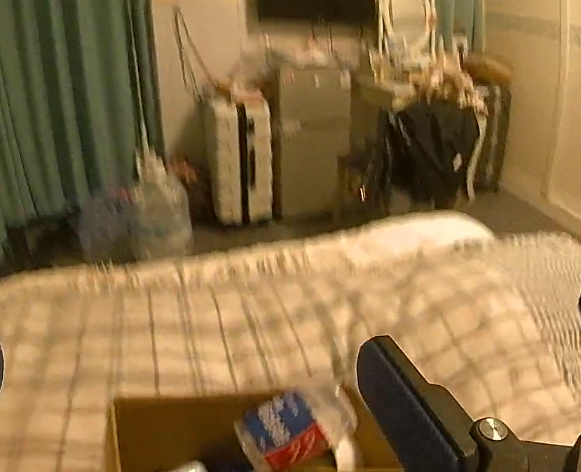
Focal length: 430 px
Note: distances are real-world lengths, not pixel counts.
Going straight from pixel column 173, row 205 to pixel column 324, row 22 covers 1.4 meters.
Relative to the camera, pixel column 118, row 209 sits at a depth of 1.9 meters.
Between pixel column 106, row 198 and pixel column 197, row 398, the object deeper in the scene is pixel column 106, row 198.
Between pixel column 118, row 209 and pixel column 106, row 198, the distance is 0.2 meters.
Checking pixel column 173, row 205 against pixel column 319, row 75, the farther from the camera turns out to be pixel column 319, row 75.
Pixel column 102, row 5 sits 1.8 meters from the camera.
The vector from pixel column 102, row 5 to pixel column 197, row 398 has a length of 2.2 meters.
